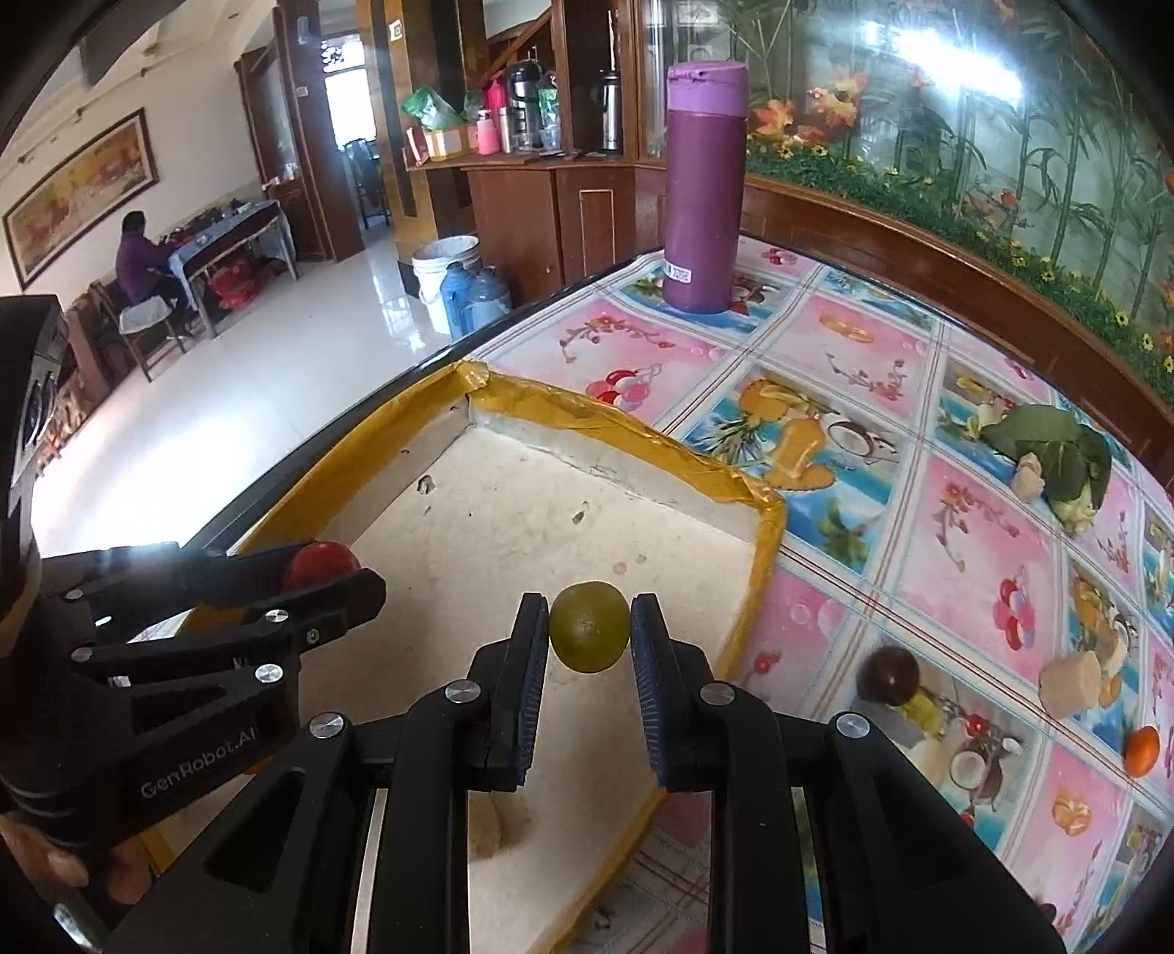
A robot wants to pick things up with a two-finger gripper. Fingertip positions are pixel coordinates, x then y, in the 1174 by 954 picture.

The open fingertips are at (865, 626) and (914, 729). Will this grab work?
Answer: Yes

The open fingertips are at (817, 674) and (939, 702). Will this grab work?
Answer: Yes

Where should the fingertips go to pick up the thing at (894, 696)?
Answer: [[861, 634], [906, 729]]

